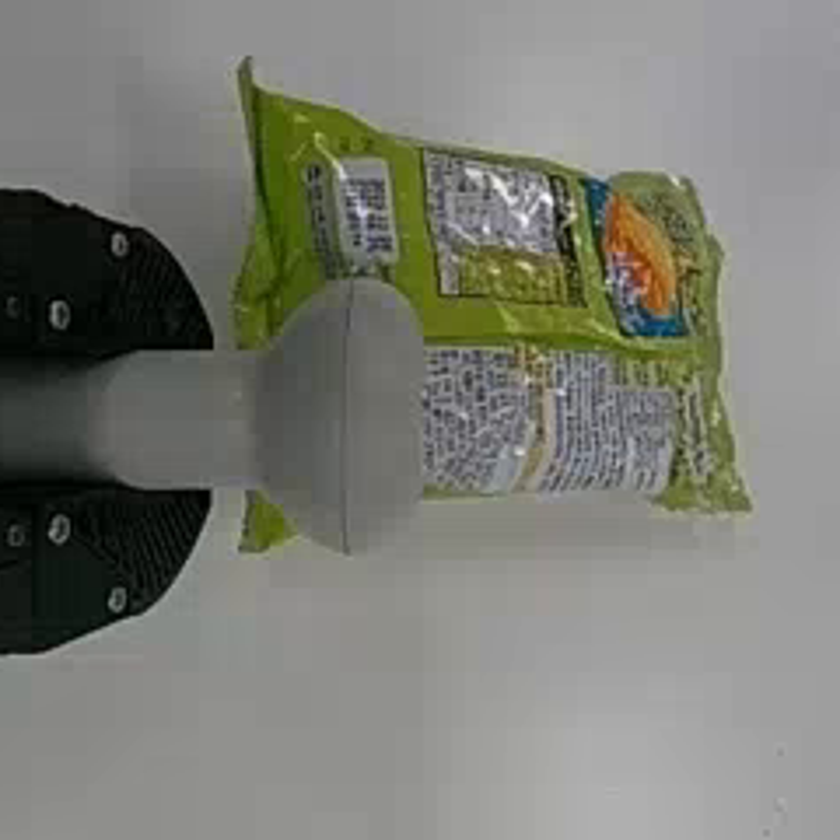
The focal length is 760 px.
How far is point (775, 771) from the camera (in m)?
0.36
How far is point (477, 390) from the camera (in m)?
0.26
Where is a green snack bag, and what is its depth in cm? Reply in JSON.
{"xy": [554, 264], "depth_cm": 29.1}
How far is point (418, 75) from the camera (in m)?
0.35
